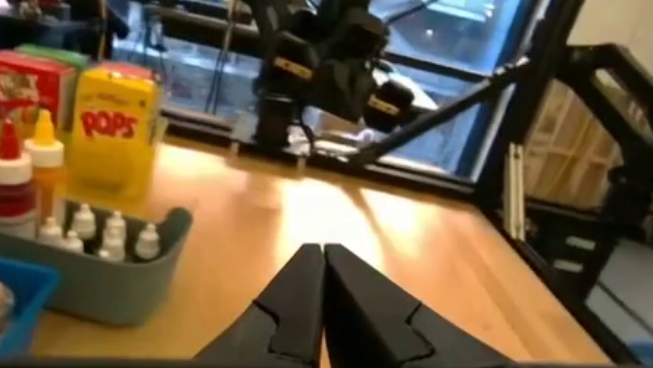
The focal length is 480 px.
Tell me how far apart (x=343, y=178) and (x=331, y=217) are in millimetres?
157

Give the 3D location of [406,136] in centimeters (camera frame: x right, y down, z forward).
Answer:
(12.4, -7.6, 76.9)

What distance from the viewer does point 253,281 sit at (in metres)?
0.422

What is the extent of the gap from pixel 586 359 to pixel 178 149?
1.784 feet

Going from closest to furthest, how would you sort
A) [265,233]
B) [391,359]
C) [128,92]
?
[391,359] → [128,92] → [265,233]

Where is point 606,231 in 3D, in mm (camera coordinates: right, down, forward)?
(460, 79, 838)

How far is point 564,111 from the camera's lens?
367.6 cm

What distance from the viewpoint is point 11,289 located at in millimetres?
260

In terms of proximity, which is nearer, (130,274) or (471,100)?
(130,274)

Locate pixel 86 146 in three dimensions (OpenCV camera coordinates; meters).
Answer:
(-0.249, -0.039, 0.467)

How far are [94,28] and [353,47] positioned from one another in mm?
2073

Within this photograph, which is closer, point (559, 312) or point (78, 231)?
point (78, 231)

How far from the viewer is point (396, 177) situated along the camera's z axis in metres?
0.788

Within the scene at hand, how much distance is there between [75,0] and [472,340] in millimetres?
2524

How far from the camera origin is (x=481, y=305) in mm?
502

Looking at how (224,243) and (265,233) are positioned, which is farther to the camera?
(265,233)

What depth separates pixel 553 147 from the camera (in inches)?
147.50

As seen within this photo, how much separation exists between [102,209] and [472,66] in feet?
12.188

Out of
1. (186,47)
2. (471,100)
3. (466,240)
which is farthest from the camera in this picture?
(186,47)

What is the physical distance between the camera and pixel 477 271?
0.575 m

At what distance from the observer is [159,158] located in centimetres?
62.7

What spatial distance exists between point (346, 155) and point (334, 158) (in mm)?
28

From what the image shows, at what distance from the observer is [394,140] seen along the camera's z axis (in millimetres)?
772
